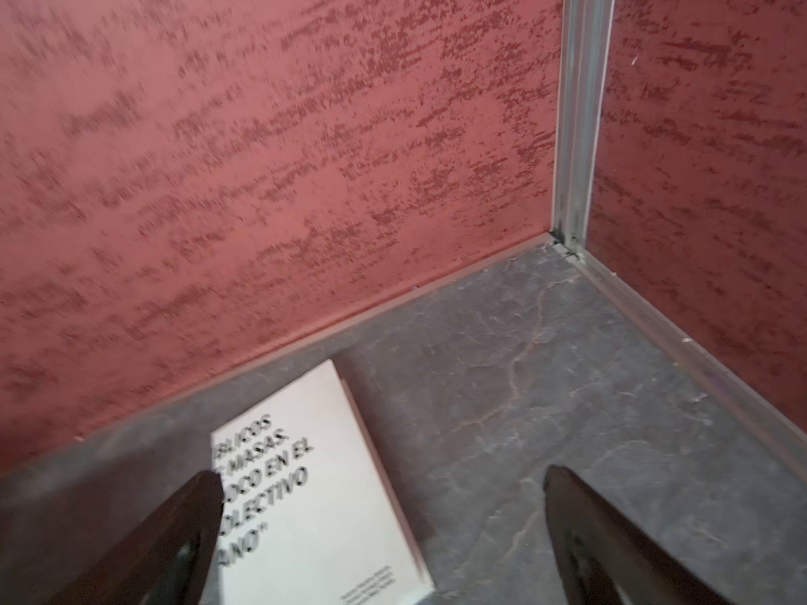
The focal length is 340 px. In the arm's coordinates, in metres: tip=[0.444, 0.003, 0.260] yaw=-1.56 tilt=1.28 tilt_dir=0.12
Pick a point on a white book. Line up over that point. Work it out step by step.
White book: pixel (318, 543)
Spot straight below the gripper: (489, 603)
Offset right in the picture ~ -0.126 m
Offset up in the picture ~ 0.034 m
Picture right, in the arm's axes = (cos(yaw), sin(yaw)) = (cos(-1.56), sin(-1.56)) = (0.011, -1.000)
Picture up, in the arm's axes = (-sin(yaw), cos(yaw)) = (1.000, 0.011)
Move = offset right * picture right + offset up * picture up = -0.126 * (0.011, -1.000) + 0.034 * (1.000, 0.011) = (0.033, 0.126) m
Target = tip + move = (0.444, 0.003) + (0.033, 0.126) = (0.477, 0.129) m
Length of the move = sqrt(0.033**2 + 0.126**2) = 0.130 m
Lined up already (within 0.02 m)? 0.130 >= 0.02, so no
